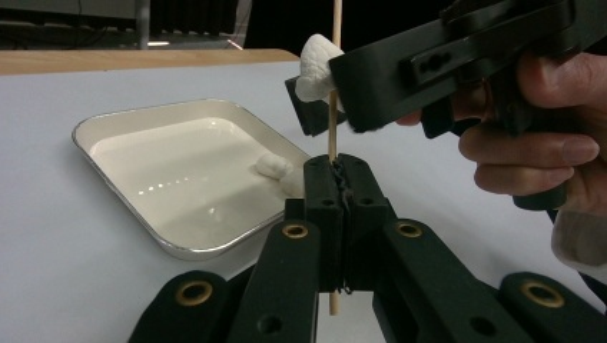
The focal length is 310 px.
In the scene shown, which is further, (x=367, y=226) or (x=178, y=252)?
(x=178, y=252)

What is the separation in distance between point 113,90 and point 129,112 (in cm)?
7.5

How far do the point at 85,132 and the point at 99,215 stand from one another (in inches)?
2.78

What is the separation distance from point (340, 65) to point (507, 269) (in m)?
0.276

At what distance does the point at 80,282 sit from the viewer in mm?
156

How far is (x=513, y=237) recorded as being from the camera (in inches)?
12.53

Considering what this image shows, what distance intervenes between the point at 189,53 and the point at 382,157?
33.4cm

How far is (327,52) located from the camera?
10.0 centimetres

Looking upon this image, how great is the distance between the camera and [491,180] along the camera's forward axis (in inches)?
6.34

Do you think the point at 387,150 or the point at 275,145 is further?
the point at 387,150

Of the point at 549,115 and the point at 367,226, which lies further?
the point at 549,115

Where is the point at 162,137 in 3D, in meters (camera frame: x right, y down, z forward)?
(-0.120, -0.029, 0.264)

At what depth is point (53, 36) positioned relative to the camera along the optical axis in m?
1.605

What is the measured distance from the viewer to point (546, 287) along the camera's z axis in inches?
2.27

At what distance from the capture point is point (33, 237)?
166 millimetres

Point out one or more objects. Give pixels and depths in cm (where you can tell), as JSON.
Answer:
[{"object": "thin wooden skewer", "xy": [332, 129]}, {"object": "white tray", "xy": [130, 136], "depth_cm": 25.2}]

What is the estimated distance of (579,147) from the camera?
5.36 inches

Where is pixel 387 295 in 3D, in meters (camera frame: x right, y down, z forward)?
(0.020, 0.029, 0.073)
